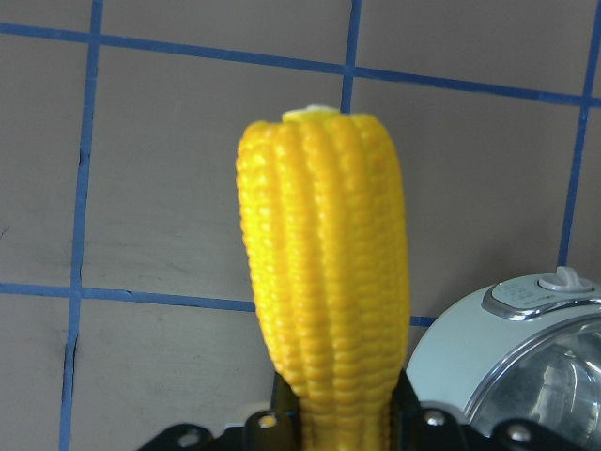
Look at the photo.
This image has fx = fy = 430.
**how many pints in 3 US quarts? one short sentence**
There are 6 US pints in 3 US quarts.

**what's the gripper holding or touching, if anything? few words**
an ear of corn

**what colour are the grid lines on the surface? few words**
blue

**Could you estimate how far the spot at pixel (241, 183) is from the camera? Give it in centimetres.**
12.1

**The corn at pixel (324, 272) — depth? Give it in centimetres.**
11.7

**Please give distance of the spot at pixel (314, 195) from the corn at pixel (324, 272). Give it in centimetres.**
2.1

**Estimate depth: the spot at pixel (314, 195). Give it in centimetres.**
11.3

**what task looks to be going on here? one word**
Manipulation

